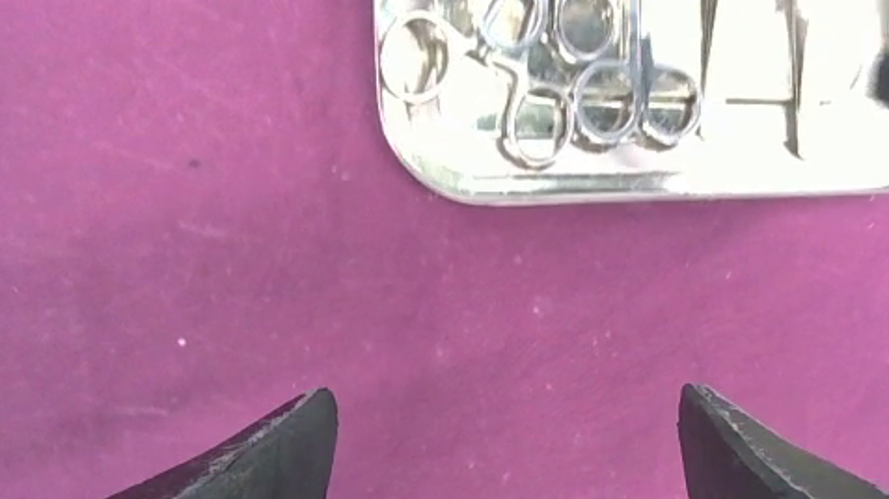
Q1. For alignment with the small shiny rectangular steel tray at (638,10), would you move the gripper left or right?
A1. right

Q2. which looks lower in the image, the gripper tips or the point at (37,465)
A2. the point at (37,465)

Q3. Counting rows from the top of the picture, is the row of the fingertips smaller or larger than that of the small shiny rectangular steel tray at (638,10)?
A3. larger

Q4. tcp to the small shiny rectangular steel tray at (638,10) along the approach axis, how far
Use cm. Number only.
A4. 16.5

